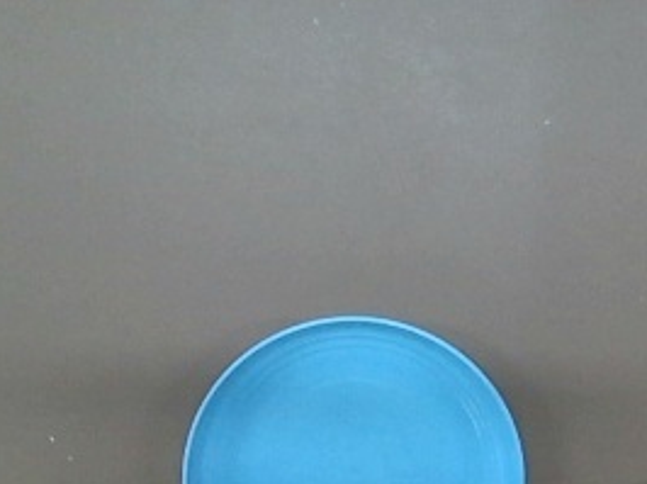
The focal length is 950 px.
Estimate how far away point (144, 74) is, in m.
0.53
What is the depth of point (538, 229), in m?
0.55
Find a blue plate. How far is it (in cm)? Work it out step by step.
Pixel: (353, 463)
Opposite edges: (183, 480), (524, 480)
Size in the image = 524 - 183 = 341 px
Real size ~ 19.8 cm
Depth = focal length * real size / size in the image = 950 * 19.8 / 341 = 55.2 cm
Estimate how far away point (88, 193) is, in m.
0.55
